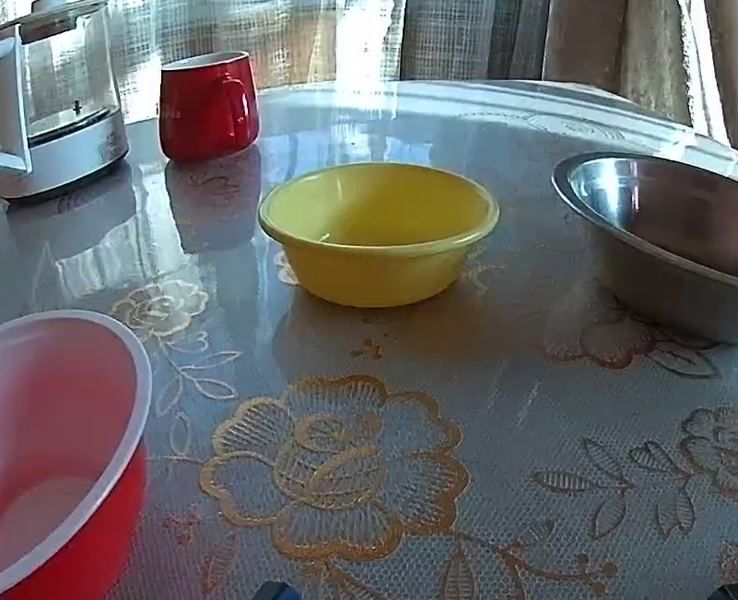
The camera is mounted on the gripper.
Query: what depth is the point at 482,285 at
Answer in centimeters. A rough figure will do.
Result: 29 centimeters.
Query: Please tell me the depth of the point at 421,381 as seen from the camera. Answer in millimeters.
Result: 223 millimeters, roughly.
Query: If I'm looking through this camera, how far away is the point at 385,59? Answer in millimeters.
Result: 984 millimeters, roughly.
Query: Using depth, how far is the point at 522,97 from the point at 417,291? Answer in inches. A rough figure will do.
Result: It's about 22 inches.
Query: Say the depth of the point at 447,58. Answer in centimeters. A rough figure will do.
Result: About 101 centimeters from the camera.
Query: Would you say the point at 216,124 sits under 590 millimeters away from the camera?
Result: yep
